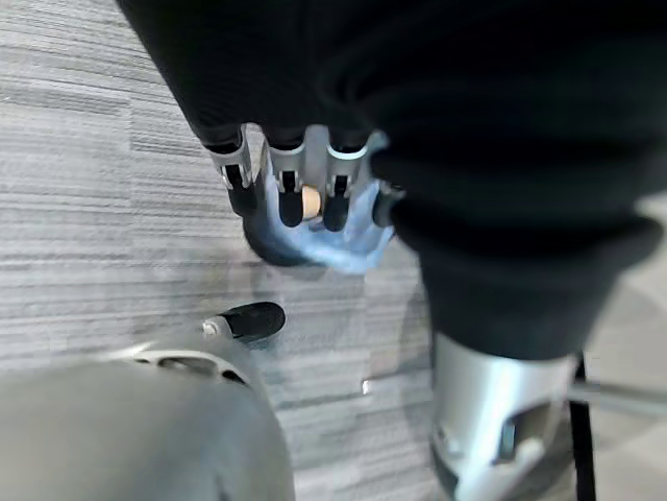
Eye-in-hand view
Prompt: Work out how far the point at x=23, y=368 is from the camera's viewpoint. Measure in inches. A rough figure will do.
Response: approximately 18 in

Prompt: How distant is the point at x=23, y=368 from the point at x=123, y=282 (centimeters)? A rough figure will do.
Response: approximately 17 cm

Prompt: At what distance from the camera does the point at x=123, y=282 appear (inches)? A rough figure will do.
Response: approximately 20 in

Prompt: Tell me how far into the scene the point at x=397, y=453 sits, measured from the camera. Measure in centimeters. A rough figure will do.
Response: approximately 66 cm

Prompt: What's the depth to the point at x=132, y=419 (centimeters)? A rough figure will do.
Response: approximately 14 cm

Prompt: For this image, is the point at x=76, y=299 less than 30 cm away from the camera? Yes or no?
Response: no

